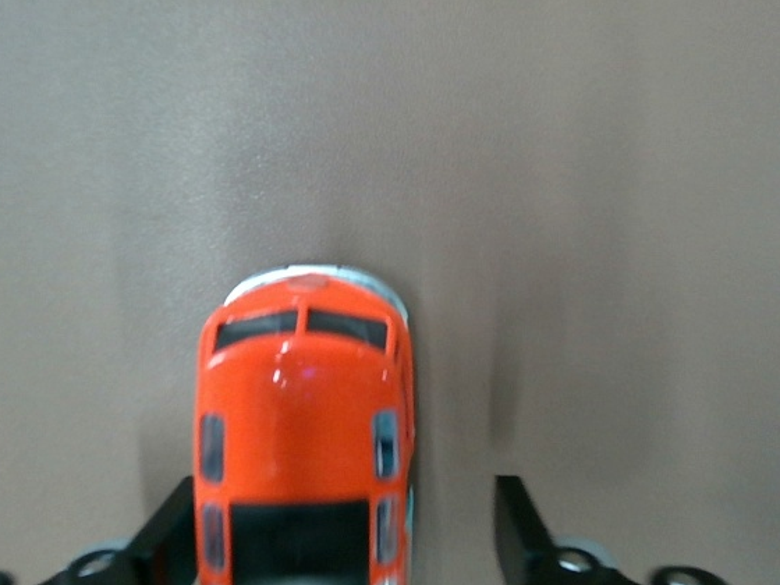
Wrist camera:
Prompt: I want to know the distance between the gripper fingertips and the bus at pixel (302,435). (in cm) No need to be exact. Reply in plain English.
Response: From the fingertips, the distance to the bus at pixel (302,435) comes to 7 cm.

